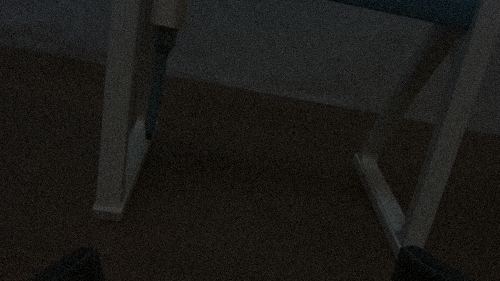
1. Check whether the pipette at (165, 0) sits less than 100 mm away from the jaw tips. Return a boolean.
false
